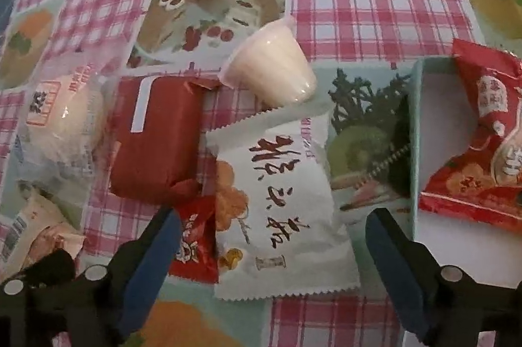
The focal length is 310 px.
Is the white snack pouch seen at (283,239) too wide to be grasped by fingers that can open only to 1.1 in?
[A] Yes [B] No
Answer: [A] Yes
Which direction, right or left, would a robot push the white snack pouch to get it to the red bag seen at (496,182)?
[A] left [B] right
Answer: [B] right
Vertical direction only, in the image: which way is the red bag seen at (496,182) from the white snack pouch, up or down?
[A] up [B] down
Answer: [A] up
